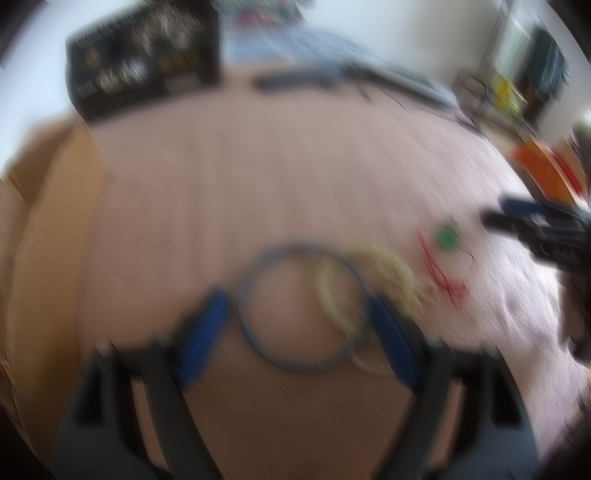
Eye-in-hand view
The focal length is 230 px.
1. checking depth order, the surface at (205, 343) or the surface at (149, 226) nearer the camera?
the surface at (205, 343)
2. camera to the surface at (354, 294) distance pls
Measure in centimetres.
12.0cm
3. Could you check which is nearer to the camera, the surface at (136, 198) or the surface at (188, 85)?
the surface at (136, 198)
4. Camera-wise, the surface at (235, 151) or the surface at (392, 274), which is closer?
the surface at (392, 274)
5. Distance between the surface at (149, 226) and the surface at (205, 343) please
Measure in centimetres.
9.2cm
